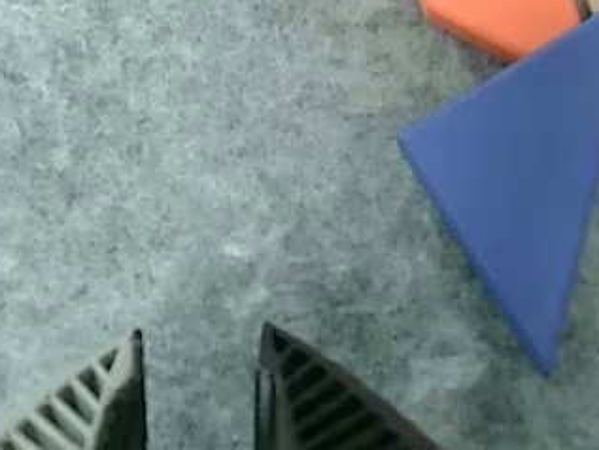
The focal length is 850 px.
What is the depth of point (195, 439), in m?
0.15
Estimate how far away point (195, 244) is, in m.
0.16
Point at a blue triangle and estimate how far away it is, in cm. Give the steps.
Location: (507, 157)
Edges: (406, 134), (598, 183)
Size in the image = √((598 - 406)² + (183 - 134)²) = 198 px
Real size ≈ 3.2 cm
Distance from the camera = focal length × real size / size in the image = 850 × 3.2 / 198 = 13.7 cm
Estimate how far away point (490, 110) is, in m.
0.14
